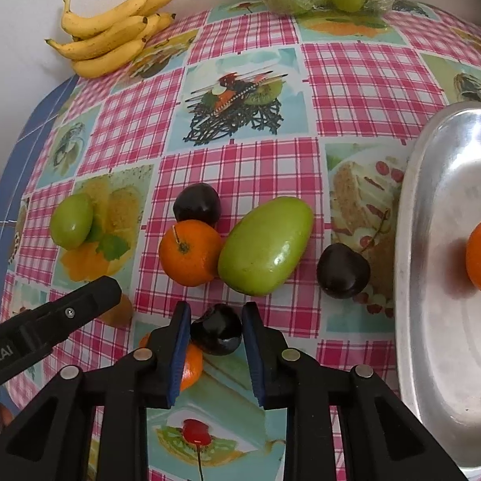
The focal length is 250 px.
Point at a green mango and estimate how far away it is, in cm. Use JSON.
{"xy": [265, 245], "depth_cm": 10.5}
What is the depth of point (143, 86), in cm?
23.5
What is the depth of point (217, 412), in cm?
12.0
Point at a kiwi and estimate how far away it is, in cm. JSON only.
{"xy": [265, 93], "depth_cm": 16.5}
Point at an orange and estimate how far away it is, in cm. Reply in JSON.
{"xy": [190, 249], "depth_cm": 12.4}
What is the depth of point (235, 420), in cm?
11.5
